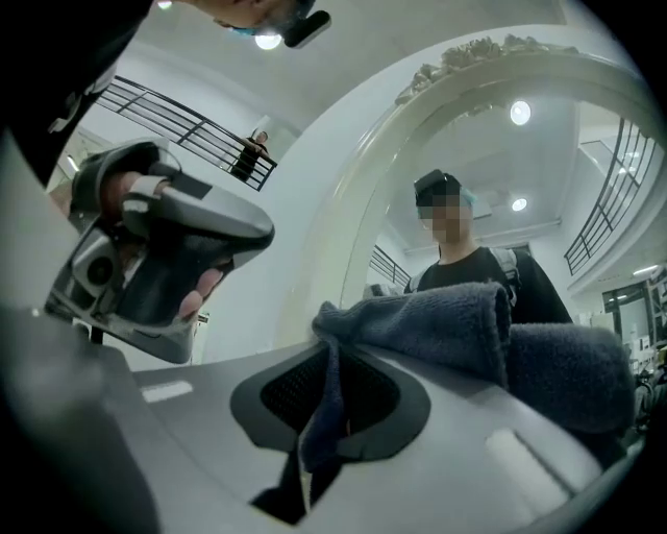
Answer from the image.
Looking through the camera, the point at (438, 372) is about 6.5 cm away.
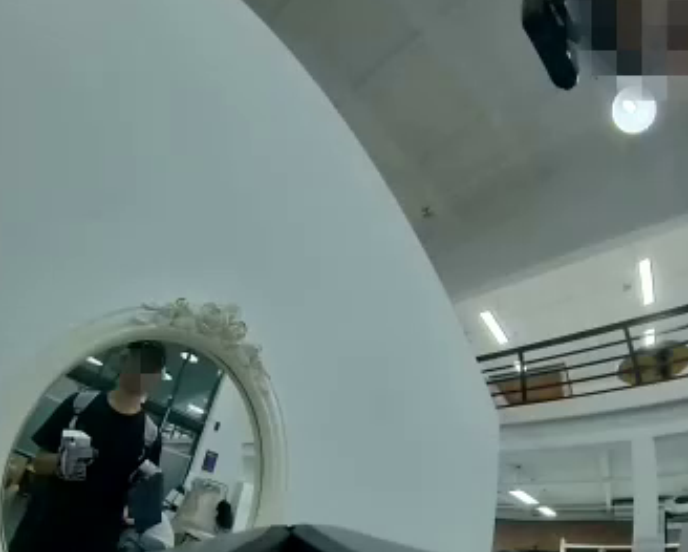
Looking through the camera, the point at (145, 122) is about 67.2 cm away.
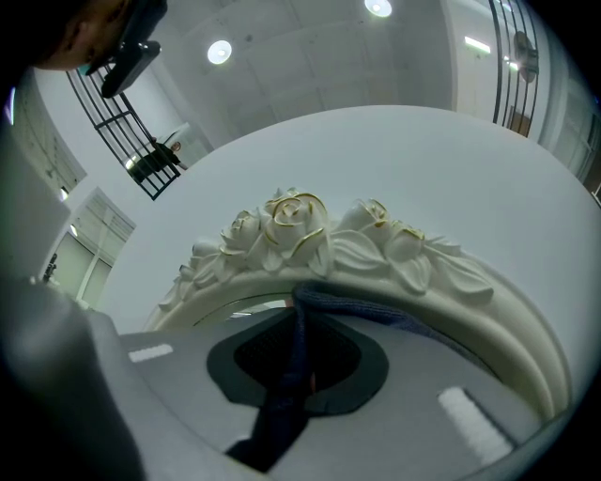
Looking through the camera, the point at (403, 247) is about 7.4 cm away.
